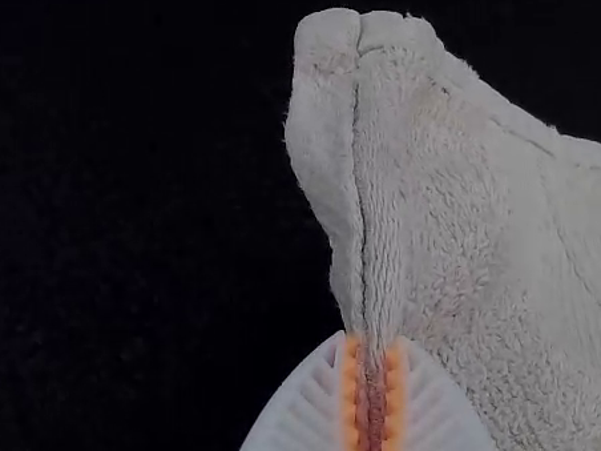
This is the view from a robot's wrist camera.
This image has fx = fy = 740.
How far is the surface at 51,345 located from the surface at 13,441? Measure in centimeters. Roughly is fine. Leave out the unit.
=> 3
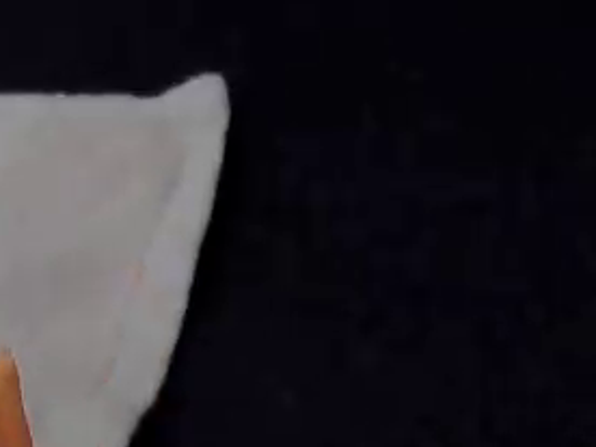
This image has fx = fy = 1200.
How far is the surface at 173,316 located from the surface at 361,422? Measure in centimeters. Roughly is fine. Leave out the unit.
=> 5
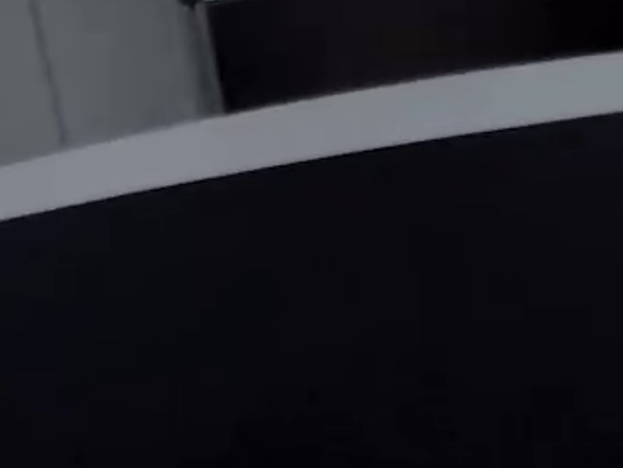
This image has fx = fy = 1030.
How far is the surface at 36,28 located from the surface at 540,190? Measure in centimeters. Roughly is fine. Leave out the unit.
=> 302
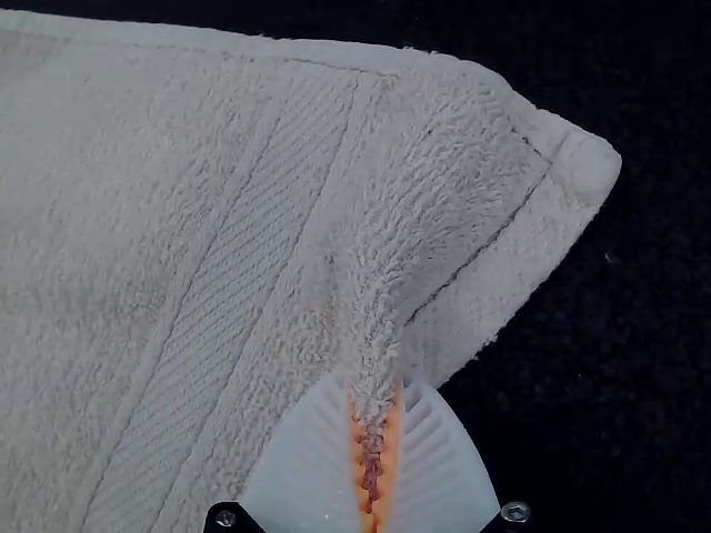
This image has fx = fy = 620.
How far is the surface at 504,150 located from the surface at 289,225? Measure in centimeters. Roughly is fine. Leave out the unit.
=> 5
